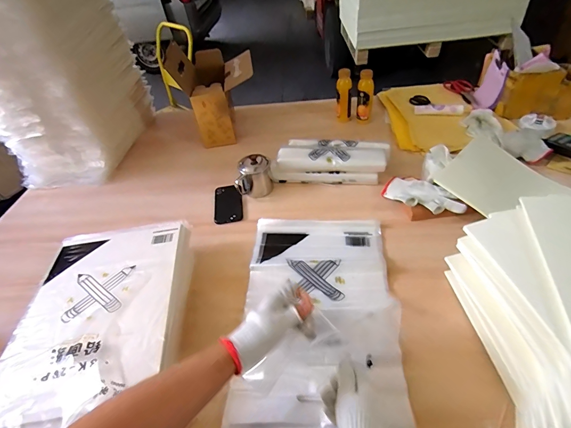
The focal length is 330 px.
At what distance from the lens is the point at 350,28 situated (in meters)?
2.094

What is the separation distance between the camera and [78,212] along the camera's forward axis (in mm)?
957

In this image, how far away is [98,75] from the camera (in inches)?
35.49

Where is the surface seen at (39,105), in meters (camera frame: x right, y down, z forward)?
(-0.614, -0.272, 0.824)

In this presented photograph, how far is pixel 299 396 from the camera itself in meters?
0.531

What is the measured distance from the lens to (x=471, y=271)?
0.596 meters

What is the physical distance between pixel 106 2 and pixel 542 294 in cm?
126.6

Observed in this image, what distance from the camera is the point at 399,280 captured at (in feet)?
2.232

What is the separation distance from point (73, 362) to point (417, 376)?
0.548 metres

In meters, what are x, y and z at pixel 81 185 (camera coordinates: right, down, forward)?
(-0.635, -0.089, 1.025)

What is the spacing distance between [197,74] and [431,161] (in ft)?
3.045

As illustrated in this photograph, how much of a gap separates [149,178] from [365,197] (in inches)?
25.91

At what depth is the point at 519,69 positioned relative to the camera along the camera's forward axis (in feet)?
3.126

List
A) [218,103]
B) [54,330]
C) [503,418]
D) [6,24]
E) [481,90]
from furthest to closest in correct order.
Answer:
[481,90], [218,103], [6,24], [54,330], [503,418]

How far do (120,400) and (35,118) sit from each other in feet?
2.669

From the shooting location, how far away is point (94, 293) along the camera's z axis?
24.23 inches

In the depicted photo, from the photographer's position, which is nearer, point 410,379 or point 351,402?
point 351,402

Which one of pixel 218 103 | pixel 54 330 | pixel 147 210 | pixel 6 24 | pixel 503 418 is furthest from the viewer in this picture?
pixel 218 103

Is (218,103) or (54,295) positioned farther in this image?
(218,103)

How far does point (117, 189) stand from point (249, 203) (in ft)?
1.436

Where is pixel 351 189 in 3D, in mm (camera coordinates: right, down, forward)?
(182, -68, 907)

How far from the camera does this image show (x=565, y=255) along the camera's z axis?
582 millimetres
